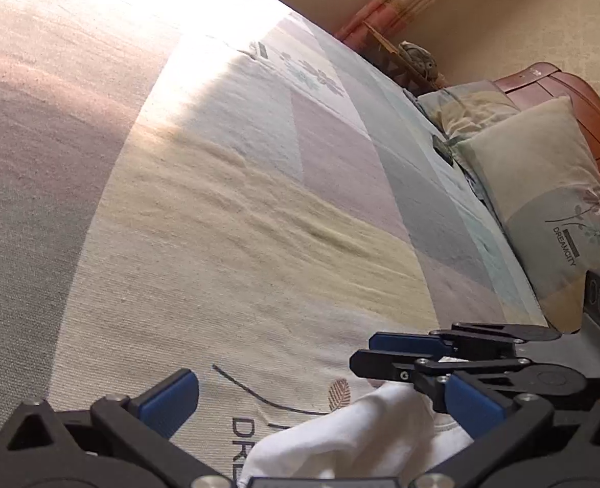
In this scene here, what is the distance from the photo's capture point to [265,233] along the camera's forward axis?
29.8 centimetres

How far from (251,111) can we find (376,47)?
1666 millimetres

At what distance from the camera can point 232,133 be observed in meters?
0.349

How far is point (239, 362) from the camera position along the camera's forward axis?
211 mm

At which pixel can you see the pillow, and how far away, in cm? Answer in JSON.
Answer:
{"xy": [548, 195], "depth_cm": 81.8}

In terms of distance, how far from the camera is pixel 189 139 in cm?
30.3

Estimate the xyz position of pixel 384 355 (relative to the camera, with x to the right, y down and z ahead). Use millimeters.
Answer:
(56, 74, 243)

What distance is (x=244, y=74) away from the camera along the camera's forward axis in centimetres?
45.3

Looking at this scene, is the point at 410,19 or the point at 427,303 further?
the point at 410,19

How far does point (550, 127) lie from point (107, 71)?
3.458ft

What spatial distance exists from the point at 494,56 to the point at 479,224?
144.0cm

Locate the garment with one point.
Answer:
(343,440)

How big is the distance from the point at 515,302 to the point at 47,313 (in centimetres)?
74.4

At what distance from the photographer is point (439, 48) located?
2026 mm

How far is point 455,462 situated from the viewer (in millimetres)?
62

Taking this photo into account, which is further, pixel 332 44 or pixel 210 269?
pixel 332 44

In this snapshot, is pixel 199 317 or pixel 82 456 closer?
pixel 82 456

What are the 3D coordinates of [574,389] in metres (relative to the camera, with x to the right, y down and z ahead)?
(0.138, 0.070, 0.145)

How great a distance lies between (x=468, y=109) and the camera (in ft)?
4.187
